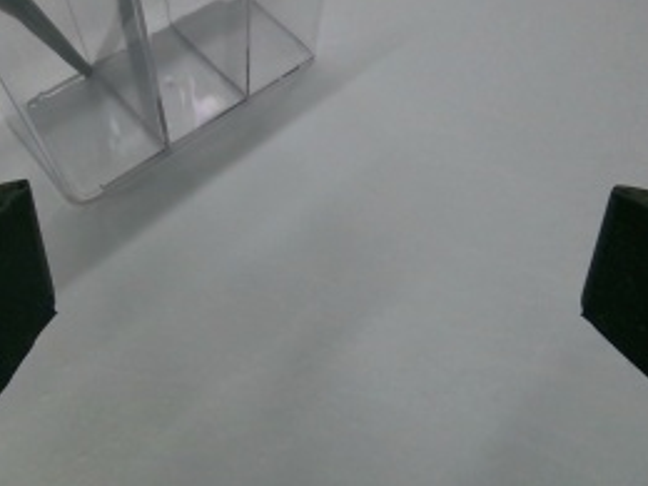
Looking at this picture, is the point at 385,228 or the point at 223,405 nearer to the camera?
the point at 223,405

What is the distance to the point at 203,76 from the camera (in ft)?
0.65

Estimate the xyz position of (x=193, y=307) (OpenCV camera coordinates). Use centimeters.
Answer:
(-4.6, 2.3, 18.8)

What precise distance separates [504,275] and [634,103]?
11.9 cm

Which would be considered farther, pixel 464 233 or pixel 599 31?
pixel 599 31

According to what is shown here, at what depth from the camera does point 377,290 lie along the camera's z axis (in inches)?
7.87

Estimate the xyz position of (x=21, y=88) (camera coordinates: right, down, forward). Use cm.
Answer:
(-8.5, -4.4, 14.7)

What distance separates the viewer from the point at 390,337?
192 mm

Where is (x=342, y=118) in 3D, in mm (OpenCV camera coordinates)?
(8, -54, 236)

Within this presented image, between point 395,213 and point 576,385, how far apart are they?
89mm

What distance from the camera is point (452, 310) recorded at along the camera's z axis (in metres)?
0.20

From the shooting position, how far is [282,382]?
0.18 m

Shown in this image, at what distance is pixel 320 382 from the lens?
18.2 cm

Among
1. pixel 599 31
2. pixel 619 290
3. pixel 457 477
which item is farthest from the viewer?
pixel 599 31

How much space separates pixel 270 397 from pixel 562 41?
224 mm

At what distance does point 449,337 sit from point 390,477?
5.3 centimetres

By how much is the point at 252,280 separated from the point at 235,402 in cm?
4.4

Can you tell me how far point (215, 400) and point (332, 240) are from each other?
0.07 meters

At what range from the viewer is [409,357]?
0.19 m

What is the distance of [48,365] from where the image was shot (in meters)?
0.17

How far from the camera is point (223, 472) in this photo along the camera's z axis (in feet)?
0.54

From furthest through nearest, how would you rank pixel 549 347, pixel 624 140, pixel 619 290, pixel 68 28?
pixel 624 140
pixel 549 347
pixel 68 28
pixel 619 290

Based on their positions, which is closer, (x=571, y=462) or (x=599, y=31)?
(x=571, y=462)
